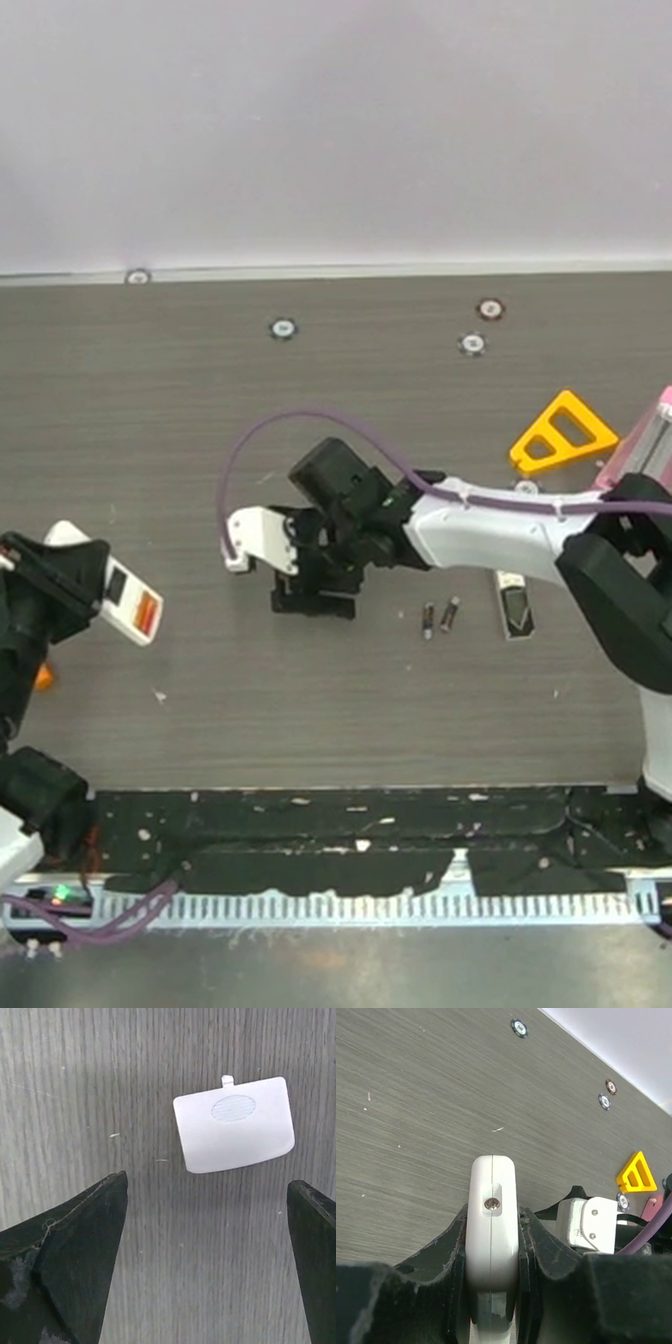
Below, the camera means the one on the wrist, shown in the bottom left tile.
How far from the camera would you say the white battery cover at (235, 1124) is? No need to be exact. About 6 inches
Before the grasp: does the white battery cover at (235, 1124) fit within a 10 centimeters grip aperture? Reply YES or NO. YES
